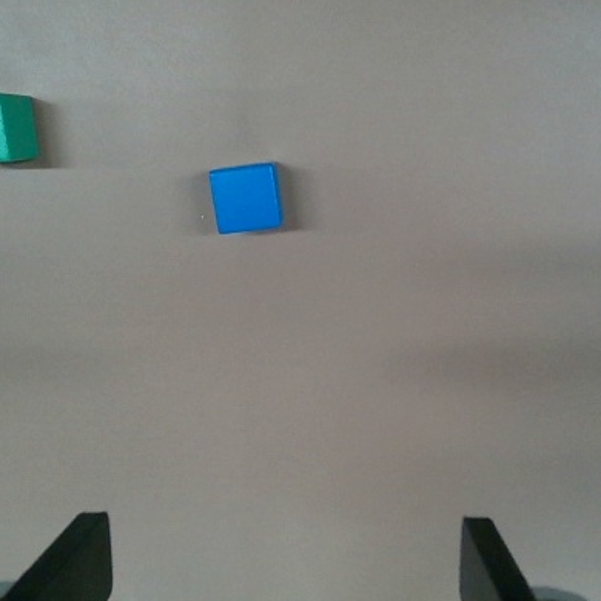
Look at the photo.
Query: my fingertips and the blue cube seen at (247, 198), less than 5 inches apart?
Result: no
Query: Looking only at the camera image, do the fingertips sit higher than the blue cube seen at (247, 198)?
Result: no
